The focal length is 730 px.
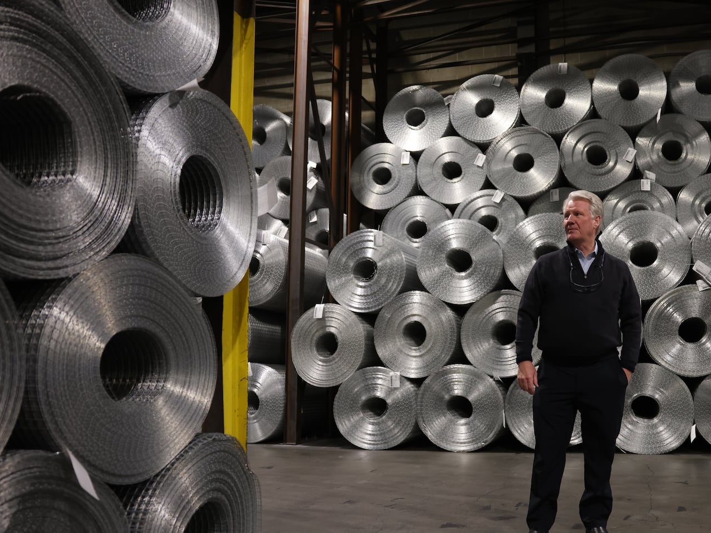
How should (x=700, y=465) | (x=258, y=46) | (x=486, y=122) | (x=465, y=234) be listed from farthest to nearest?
1. (x=258, y=46)
2. (x=486, y=122)
3. (x=465, y=234)
4. (x=700, y=465)

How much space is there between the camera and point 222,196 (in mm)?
2376

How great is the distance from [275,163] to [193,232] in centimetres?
629

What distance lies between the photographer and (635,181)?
671 centimetres

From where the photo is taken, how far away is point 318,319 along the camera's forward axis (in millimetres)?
6335

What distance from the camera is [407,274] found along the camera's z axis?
6508 mm

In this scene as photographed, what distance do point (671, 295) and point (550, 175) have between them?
65.3 inches

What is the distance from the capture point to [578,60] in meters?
9.25

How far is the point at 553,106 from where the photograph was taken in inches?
295

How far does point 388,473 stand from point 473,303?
6.59 feet

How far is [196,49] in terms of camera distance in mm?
2167

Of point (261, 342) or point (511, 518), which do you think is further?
point (261, 342)

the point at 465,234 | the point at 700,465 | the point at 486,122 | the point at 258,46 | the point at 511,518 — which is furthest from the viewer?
the point at 258,46

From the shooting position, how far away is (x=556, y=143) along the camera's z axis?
7.29 m

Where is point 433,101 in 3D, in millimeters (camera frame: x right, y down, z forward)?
(861, -1806, 8024)

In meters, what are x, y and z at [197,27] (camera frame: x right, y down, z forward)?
(-0.47, -0.72, 2.20)

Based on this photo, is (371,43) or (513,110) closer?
(513,110)

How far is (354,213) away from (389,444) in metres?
3.06

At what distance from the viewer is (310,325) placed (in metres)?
6.33

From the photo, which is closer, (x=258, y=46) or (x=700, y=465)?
(x=700, y=465)

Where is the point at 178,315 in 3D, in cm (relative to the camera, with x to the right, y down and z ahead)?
(-48, 13, 200)

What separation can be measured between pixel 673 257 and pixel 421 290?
218 centimetres

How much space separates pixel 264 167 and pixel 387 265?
2.66 meters
